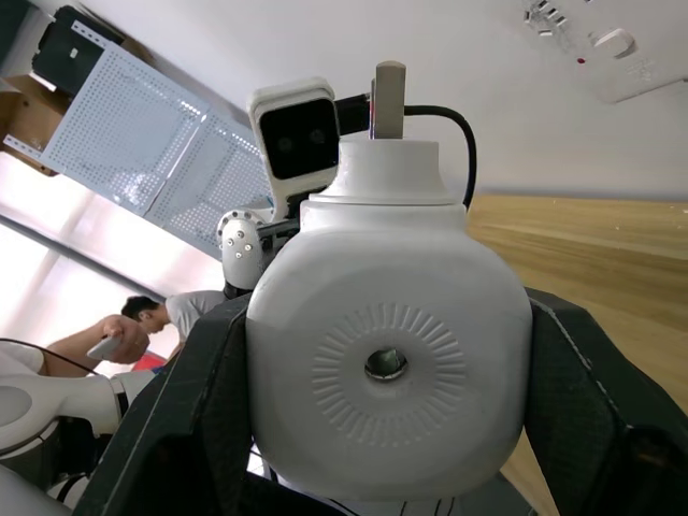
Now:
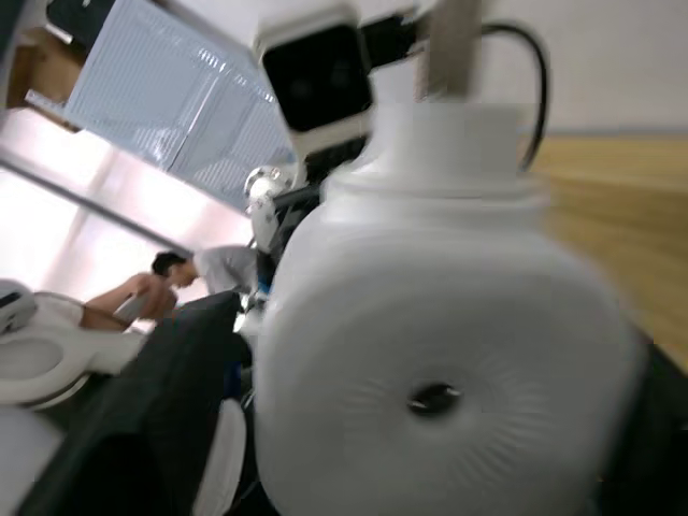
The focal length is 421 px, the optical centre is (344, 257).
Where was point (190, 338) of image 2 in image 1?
on the gripper
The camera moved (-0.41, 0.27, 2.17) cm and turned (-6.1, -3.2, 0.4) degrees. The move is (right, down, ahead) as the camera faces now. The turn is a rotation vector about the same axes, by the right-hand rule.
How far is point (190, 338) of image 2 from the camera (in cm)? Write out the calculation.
Same point in image 1: it moves with the camera, so can't triangulate
Depth ~ 7.4 cm
